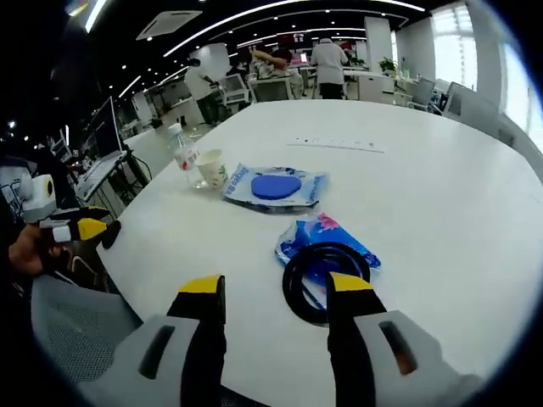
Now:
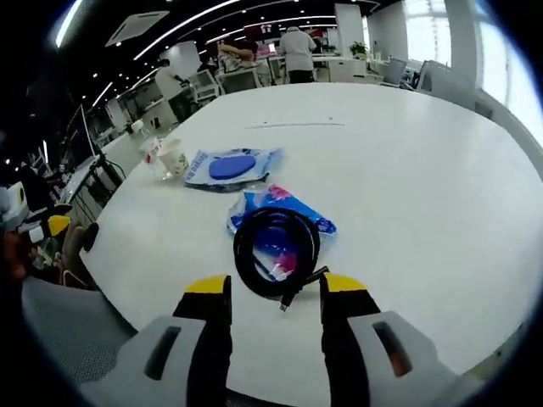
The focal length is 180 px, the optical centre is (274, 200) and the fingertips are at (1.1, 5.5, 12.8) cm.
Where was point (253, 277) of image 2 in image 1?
[300, 304]
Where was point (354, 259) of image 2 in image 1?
[394, 292]
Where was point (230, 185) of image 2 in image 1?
[276, 207]
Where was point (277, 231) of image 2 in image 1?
[330, 263]
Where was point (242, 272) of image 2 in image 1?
[289, 299]
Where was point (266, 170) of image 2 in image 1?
[315, 196]
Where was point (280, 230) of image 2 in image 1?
[333, 262]
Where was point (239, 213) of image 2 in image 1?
[289, 240]
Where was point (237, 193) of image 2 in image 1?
[283, 217]
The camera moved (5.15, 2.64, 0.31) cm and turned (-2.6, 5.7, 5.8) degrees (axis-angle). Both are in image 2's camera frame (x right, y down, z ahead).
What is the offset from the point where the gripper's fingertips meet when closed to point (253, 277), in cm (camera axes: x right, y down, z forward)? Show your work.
Same point in image 1: (300, 304)
Lens distortion: too large to triangulate
Depth by eye ≈ 19.6 cm
Right of the camera ≈ -2.4 cm
Down from the camera ≈ 9.0 cm
Offset = (right, down, depth) - fingertips = (-2.4, 9.0, 19.6) - (1.1, 5.5, 12.8) = (-3.5, 3.5, 6.8) cm
Would closing now pinch that exact spot? no
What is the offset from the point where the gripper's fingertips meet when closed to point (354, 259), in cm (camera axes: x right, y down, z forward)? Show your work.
Same point in image 1: (394, 292)
Lens distortion: too large to triangulate
Depth by eye ≈ 19.4 cm
Right of the camera ≈ 9.7 cm
Down from the camera ≈ 7.1 cm
Offset = (right, down, depth) - fingertips = (9.7, 7.1, 19.4) - (1.1, 5.5, 12.8) = (8.6, 1.6, 6.6) cm
Would closing now pinch that exact spot? no
